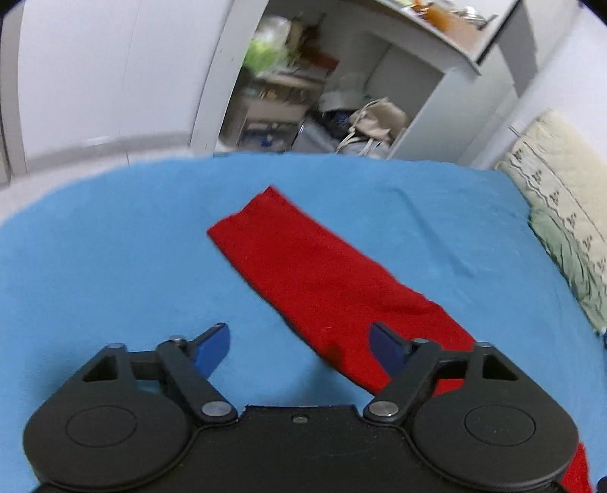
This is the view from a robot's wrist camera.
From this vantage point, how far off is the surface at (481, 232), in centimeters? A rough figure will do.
45
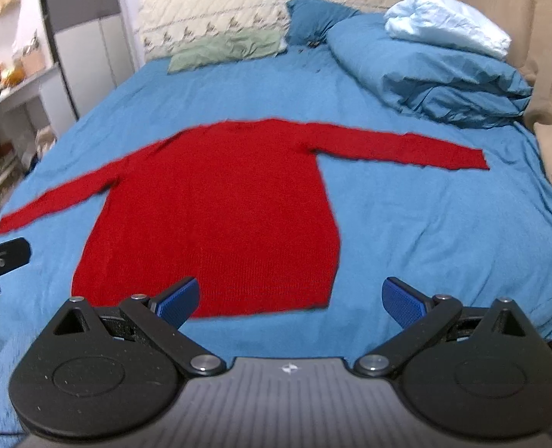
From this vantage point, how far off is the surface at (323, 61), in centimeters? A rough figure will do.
112
